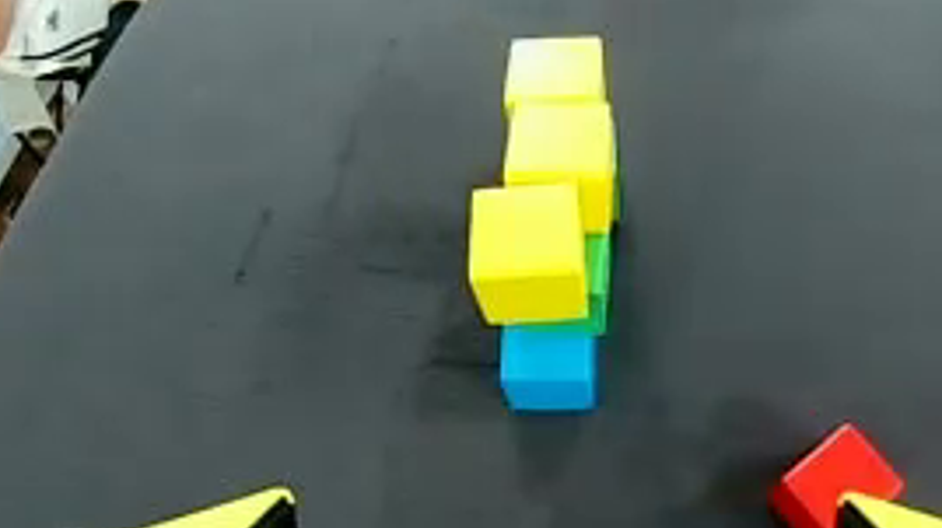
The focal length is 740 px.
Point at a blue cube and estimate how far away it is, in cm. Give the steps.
Position in the image: (548, 361)
Endpoints: (502, 367), (593, 367)
Apparent size = 593 − 502 = 91 px
Actual size ≈ 3.1 cm
Depth = focal length × actual size / apparent size = 740 × 3.1 / 91 = 25.2 cm
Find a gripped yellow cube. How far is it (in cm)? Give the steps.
Position in the image: (548, 71)
Endpoints: (507, 79), (605, 72)
Apparent size = √((605 − 507)² + (79 − 72)²) = 98 px
Actual size ≈ 3.2 cm
Depth = focal length × actual size / apparent size = 740 × 3.2 / 98 = 24.2 cm
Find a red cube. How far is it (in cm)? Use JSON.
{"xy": [845, 463], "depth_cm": 21.7}
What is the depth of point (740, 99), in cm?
34.2
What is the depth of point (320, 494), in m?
0.257
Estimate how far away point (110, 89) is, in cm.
40.2
